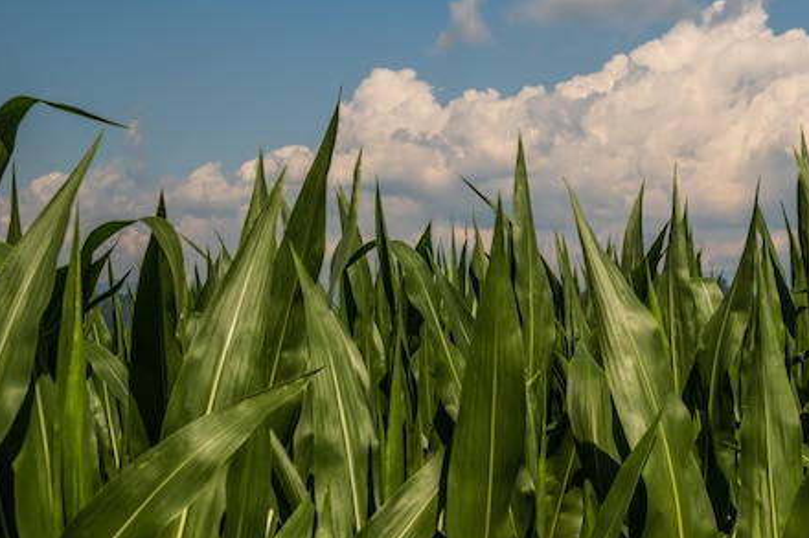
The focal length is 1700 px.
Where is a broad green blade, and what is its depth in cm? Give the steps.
Position in the image: (534, 316)
Endpoints: (519, 140), (537, 489)
Apparent size = √((537 − 519)² + (489 − 140)²) = 349 px
Physical size ≈ 48.0 cm
Distance from the camera = focal length × physical size ÷ apparent size = 1700 × 48.0 ÷ 349 = 233.8 cm
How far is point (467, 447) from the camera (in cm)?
172.0
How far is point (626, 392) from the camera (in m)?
1.904
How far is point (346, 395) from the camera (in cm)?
191.2
